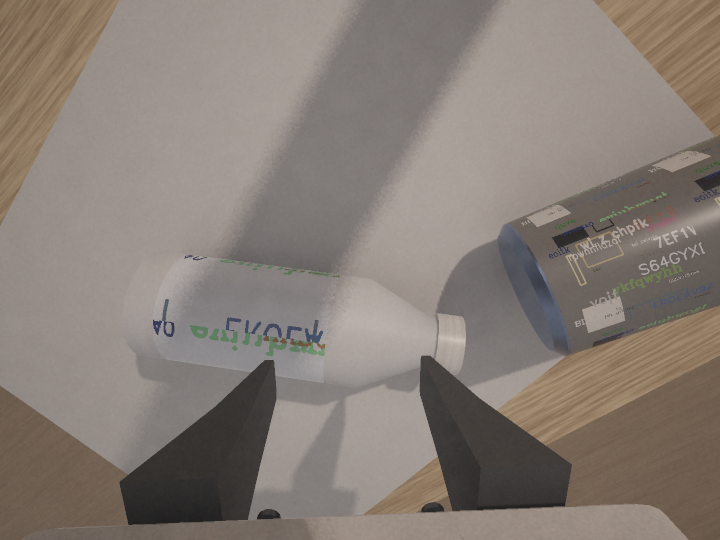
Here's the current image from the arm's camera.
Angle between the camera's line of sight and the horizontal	72°
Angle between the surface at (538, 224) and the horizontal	73°
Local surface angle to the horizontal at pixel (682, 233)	26°
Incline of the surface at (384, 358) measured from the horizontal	25°
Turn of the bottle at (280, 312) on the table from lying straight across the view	6°
